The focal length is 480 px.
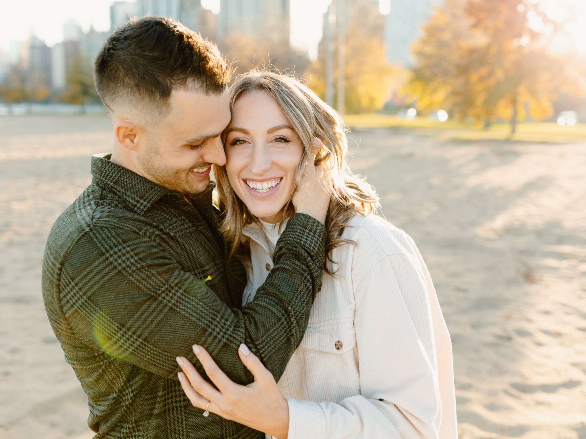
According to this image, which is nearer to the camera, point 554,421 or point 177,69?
point 177,69

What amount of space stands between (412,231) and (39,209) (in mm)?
7310

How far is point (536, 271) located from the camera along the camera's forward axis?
650 centimetres

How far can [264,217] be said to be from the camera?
243 centimetres

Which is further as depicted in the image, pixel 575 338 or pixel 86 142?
pixel 86 142

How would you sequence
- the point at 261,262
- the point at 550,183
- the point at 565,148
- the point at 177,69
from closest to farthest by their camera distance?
the point at 177,69
the point at 261,262
the point at 550,183
the point at 565,148

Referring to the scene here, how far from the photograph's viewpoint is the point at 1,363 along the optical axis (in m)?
4.16

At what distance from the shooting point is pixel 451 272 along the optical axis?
638 centimetres

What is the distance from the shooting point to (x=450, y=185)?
12.9 meters

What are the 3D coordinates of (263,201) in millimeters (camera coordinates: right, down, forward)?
(-142, -89, 2302)

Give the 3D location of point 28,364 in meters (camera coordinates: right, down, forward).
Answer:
(-2.32, 1.28, 4.17)

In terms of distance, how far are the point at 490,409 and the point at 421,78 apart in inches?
1349

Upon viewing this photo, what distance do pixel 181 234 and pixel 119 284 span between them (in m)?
0.39

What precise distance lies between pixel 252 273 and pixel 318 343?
63cm

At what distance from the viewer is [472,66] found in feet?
86.2

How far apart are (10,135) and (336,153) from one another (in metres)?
29.1

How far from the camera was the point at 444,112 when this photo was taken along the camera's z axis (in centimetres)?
5057

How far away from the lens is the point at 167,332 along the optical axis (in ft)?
5.17

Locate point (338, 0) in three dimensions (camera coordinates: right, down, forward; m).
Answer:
(2.73, -13.04, 28.43)

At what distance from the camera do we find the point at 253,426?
66.5 inches

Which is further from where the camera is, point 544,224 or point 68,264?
point 544,224

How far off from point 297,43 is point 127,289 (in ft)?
157

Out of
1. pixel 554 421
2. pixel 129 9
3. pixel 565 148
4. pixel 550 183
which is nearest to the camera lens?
pixel 554 421
